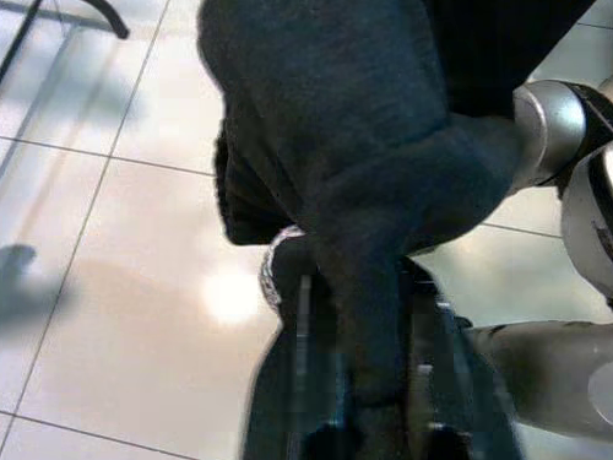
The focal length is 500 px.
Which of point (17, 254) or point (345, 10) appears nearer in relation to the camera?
point (345, 10)

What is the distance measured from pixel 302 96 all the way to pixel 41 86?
1218 mm

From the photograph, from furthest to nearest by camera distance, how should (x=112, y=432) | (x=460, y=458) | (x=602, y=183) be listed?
(x=112, y=432) → (x=602, y=183) → (x=460, y=458)

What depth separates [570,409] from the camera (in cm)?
35.6

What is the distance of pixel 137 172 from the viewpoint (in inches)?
41.29

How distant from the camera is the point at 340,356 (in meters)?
0.07

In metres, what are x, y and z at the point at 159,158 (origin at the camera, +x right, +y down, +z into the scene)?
(-0.310, -0.152, 1.056)

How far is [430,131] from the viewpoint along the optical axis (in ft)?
0.24

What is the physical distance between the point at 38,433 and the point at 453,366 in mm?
1047

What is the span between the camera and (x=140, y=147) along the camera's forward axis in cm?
106.1

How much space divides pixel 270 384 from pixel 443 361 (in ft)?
0.08

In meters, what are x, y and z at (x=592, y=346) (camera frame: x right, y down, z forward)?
(0.199, 0.081, 0.341)

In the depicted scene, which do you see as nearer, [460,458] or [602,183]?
[460,458]

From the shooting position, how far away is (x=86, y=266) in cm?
99.8

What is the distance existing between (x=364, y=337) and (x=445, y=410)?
15 millimetres

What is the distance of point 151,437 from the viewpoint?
0.91 meters

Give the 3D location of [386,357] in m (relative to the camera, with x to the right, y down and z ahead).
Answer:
(0.012, 0.019, 0.073)

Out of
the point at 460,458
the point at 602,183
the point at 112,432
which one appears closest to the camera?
the point at 460,458

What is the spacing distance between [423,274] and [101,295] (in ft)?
3.27

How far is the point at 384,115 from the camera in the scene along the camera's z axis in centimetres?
7.4

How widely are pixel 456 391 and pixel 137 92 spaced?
3.781 ft

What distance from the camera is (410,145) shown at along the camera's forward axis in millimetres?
73
